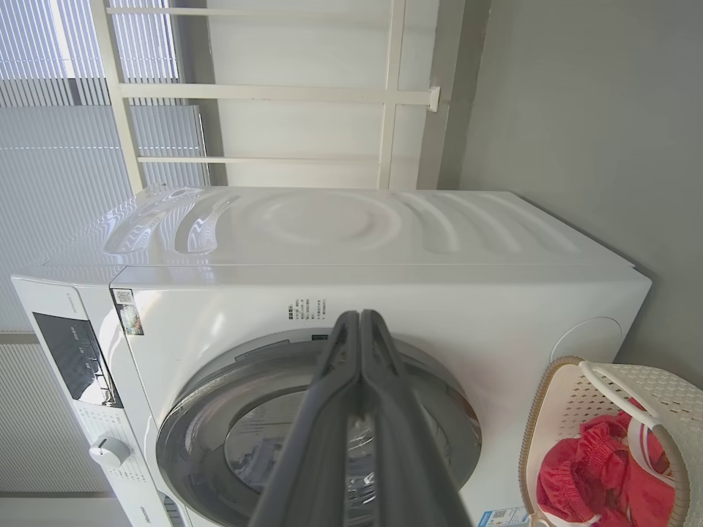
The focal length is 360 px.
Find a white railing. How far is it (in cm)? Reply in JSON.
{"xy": [389, 97], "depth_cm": 103.5}
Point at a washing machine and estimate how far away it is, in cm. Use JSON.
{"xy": [184, 302], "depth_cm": 40.4}
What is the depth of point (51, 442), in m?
1.666
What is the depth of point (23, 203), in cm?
119.3
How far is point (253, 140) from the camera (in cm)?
113.4
